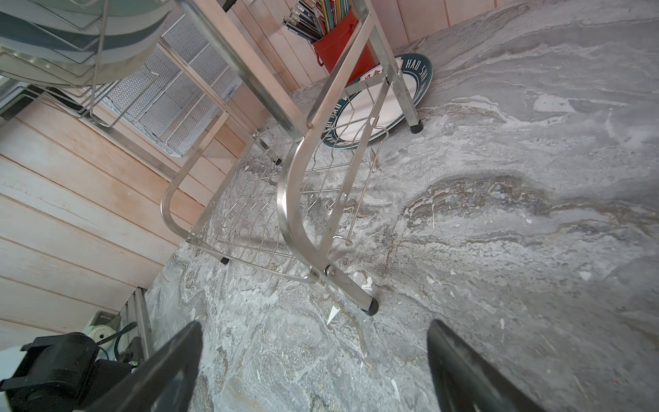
**In this image, how far are the gripper's fingertips from the rack @ column 288, row 199? No need to be exact.**
8 cm

